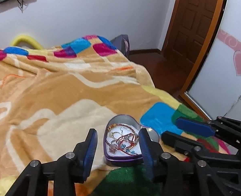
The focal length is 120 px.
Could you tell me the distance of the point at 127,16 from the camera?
134.1cm

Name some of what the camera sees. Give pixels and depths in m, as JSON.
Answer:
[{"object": "brown door", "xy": [197, 16], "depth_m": 1.213}, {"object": "tan blanket", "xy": [54, 96], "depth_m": 0.266}, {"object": "purple heart-shaped tin", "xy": [124, 159], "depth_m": 0.173}]

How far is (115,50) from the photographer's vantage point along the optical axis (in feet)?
2.14

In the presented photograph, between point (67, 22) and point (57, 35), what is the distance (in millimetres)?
170

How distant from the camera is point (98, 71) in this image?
0.49m

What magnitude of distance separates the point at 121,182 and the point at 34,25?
4.513 feet

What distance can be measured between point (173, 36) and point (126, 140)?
6.668 ft

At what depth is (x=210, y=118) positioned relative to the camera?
3.295 ft

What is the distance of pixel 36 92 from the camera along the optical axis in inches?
10.16

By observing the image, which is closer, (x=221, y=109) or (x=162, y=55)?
(x=221, y=109)

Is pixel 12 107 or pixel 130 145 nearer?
pixel 130 145

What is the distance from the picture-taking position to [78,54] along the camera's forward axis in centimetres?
60.8

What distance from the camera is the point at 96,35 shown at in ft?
2.21

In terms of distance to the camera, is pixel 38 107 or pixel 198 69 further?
pixel 198 69

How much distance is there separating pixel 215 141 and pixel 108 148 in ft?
0.95

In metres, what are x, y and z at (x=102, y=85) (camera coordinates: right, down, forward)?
(-0.048, -0.034, 0.334)

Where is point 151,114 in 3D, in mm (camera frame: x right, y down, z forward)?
(72, 40, 287)

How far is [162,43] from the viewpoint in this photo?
1965 mm
